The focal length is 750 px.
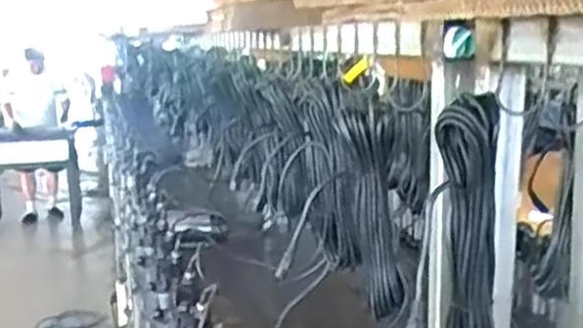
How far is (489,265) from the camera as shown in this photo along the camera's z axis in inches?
37.58

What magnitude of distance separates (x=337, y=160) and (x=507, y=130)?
43.4 cm

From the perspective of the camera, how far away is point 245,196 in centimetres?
236.9

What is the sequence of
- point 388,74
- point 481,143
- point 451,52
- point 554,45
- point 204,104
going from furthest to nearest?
point 204,104
point 388,74
point 451,52
point 481,143
point 554,45

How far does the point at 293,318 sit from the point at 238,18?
775 mm

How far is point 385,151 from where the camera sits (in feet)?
3.909

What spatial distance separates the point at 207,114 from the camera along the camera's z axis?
2.570 meters

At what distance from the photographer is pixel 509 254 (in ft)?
3.321

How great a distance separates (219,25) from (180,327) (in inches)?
37.70

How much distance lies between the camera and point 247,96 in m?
2.178

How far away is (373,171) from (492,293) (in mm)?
329

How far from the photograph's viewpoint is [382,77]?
1.184 metres

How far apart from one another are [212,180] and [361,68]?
41.77 inches

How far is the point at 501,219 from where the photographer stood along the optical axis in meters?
1.005

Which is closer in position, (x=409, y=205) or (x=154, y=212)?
(x=409, y=205)

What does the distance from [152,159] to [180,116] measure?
0.182 metres

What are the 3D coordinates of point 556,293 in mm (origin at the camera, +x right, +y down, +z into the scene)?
(441, 215, 1251)

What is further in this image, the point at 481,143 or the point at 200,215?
the point at 200,215

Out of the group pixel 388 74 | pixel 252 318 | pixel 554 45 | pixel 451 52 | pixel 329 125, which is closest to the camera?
pixel 554 45

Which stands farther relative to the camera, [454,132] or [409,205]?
[409,205]

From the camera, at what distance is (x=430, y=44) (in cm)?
106.1

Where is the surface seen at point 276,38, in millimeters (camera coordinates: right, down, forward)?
(-36, -298, 1796)

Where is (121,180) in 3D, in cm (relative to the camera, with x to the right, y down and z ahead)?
(-59.5, 5.8, 263.2)
